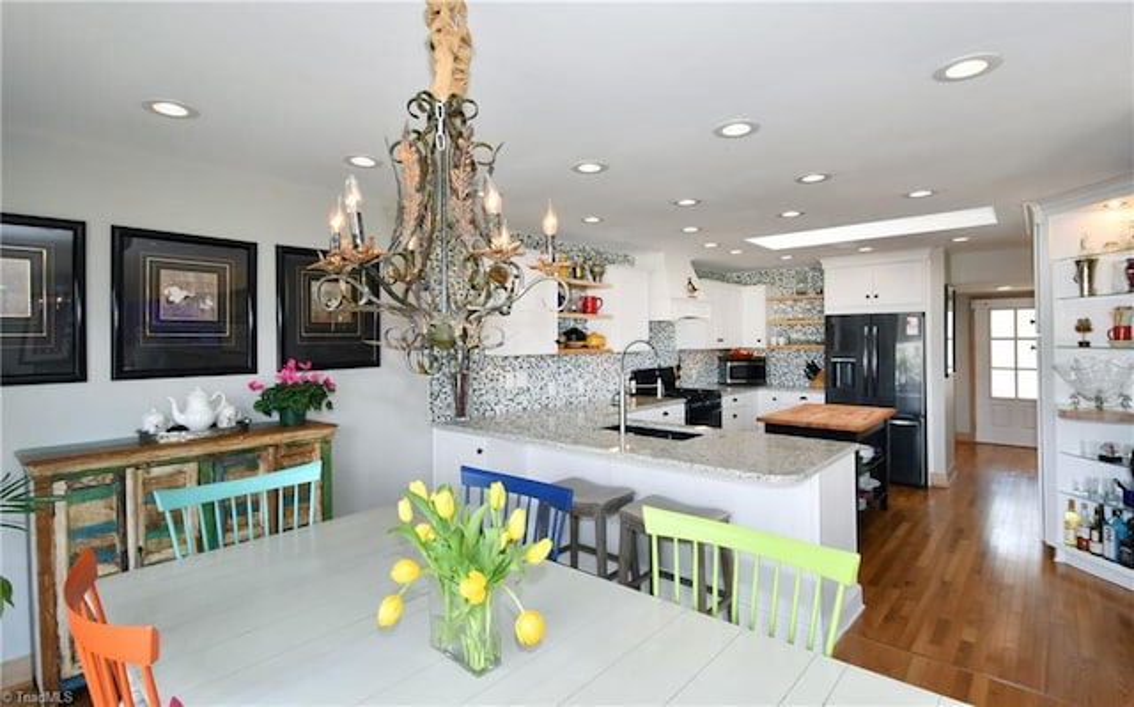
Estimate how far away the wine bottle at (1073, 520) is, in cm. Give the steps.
Edges: (1072, 498), (1072, 546)
Physical size ≈ 29.6 cm
Size in the image = 546 − 498 = 48 px
Focal length ≈ 580 px
Distance = focal length × physical size / size in the image = 580 × 29.6 / 48 = 357.7 cm
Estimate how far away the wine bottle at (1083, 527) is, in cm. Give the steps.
Edges: (1080, 508), (1078, 548)
Physical size ≈ 24.4 cm
Size in the image = √((1080 − 1078)² + (548 − 508)²) = 40 px
Distance = focal length × physical size / size in the image = 580 × 24.4 / 40 = 353.8 cm
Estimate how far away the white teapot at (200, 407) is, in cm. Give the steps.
Edges: (169, 401), (225, 401)
Physical size ≈ 25.6 cm
Size in the image = 225 − 169 = 56 px
Distance = focal length × physical size / size in the image = 580 × 25.6 / 56 = 265.1 cm
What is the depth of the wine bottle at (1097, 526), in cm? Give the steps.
Edges: (1100, 503), (1096, 552)
Physical size ≈ 29.4 cm
Size in the image = √((1100 − 1096)² + (552 − 503)²) = 49 px
Distance = focal length × physical size / size in the image = 580 × 29.4 / 49 = 348.0 cm
